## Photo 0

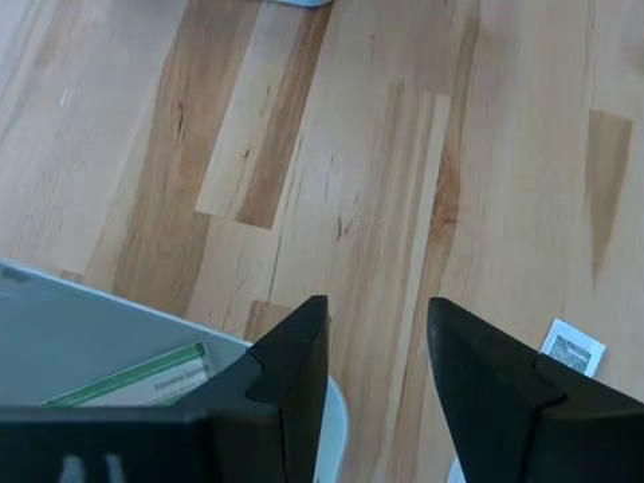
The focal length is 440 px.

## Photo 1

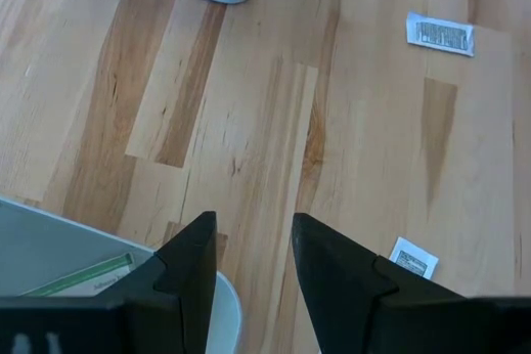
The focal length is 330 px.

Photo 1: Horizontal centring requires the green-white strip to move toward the right.
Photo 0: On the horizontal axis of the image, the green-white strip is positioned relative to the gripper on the left.
